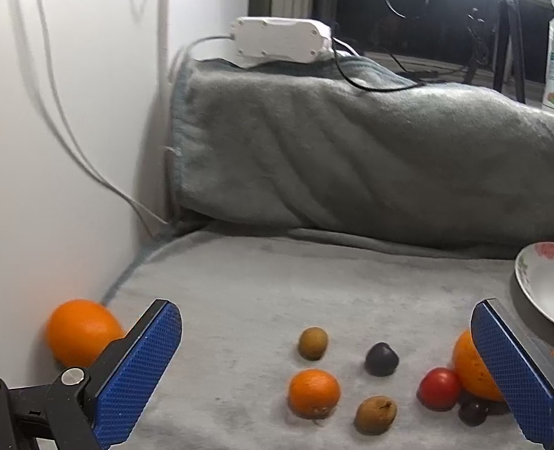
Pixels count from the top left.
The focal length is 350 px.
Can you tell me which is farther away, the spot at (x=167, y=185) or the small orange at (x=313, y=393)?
Farther: the spot at (x=167, y=185)
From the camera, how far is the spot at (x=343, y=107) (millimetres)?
Roughly 347 millimetres from the viewpoint.
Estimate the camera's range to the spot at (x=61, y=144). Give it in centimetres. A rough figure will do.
That's 26 centimetres.
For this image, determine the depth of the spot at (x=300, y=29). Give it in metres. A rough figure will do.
Around 0.35 metres.
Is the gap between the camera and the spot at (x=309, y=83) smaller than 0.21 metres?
no
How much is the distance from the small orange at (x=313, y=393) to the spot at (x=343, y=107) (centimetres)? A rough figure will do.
Best guess: 28 centimetres.
